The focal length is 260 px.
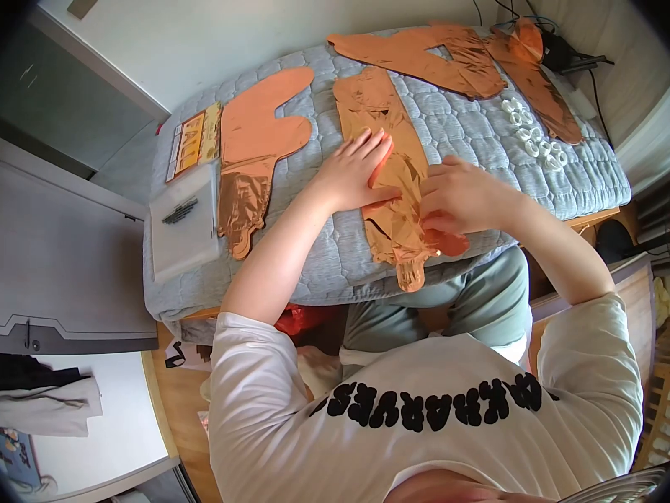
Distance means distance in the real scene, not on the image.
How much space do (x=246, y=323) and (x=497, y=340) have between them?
468mm

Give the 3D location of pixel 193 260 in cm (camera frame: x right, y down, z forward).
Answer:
(-27.0, 1.4, 43.9)

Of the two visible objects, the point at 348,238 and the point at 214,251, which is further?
the point at 214,251

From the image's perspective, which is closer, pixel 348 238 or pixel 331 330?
pixel 348 238

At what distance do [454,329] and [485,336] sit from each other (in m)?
0.075

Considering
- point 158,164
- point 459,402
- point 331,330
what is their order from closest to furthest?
point 459,402
point 158,164
point 331,330

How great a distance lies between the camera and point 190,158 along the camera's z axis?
0.499m

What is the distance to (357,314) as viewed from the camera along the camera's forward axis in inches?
23.47

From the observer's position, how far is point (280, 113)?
0.471m

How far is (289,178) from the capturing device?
1.423 ft

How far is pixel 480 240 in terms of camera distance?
0.350m

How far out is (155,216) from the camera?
488 mm

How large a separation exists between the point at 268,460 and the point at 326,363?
478 millimetres

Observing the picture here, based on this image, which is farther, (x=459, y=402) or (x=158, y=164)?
(x=158, y=164)

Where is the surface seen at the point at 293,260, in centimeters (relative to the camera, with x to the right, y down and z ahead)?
(-5.9, 1.3, 36.6)

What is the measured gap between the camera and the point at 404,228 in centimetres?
36.7

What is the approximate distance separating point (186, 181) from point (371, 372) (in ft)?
1.728

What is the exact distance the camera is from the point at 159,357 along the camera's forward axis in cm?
121.8

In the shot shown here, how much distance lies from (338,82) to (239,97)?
0.249 m

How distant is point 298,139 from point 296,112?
77 millimetres

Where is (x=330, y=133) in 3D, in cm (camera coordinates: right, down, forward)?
(-0.7, -21.4, 43.3)

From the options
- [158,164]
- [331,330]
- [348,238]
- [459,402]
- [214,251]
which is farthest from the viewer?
[331,330]

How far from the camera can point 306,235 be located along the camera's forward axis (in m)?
0.366
